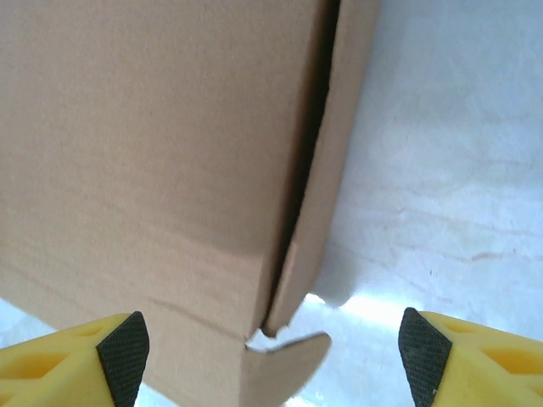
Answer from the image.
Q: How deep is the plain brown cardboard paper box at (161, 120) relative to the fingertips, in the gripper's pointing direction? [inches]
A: Something like 3.0 inches.
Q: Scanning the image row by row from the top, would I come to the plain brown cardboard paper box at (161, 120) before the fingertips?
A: Yes.
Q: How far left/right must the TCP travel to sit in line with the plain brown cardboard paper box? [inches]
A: It's 1.9 inches to the left.
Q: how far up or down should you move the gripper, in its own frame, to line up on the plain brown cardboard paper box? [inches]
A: Estimate: 1.6 inches up.
